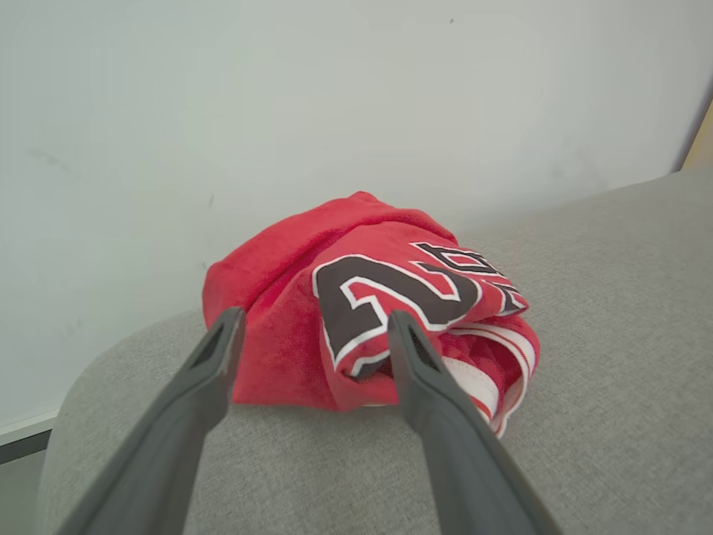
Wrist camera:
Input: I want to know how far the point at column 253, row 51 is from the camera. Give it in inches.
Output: 16.4 in
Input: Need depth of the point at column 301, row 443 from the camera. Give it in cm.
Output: 17.4 cm
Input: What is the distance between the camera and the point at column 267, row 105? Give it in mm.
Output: 448 mm
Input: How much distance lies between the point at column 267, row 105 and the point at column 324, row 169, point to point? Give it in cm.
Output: 11.4 cm
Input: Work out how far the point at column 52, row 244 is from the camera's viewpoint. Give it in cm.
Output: 39.7 cm
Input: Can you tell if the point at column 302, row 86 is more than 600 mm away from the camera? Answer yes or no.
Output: No
